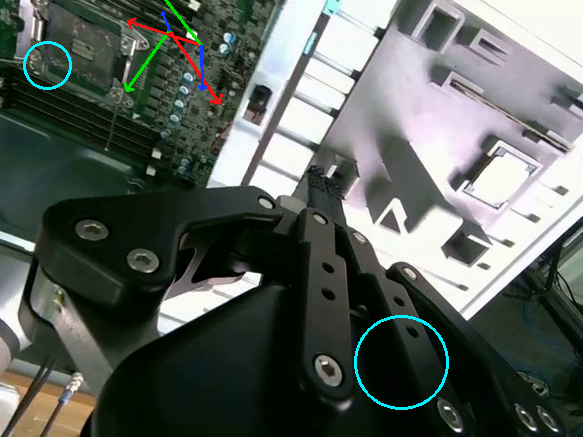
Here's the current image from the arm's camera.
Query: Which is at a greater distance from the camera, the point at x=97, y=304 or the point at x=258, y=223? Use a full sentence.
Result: Comparing the point at x=97, y=304 with the point at x=258, y=223, the object at greater depth is the point at x=258, y=223.
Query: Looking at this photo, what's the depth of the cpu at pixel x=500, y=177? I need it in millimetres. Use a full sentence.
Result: The z-distance from the camera to the cpu at pixel x=500, y=177 is 359 mm.
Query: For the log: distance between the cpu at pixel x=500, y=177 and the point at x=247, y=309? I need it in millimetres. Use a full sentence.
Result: Measured in 3D, the distance from the cpu at pixel x=500, y=177 to the point at x=247, y=309 is 362 mm.
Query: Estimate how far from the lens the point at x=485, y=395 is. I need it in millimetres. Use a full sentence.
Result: The camera is separated from the point at x=485, y=395 by 82 mm.
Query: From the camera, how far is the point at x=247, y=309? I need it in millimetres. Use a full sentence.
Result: The distance from the camera to the point at x=247, y=309 is 77 mm.
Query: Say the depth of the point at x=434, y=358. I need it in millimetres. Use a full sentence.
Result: The camera is separated from the point at x=434, y=358 by 78 mm.
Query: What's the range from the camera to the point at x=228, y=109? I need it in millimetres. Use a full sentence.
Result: Measured from the camera, the point at x=228, y=109 is 335 mm away.
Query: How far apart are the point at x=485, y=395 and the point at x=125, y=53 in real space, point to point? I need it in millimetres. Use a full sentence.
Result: Measured point to point, the point at x=485, y=395 and the point at x=125, y=53 are 347 mm apart.
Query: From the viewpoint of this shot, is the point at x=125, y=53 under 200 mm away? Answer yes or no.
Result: No
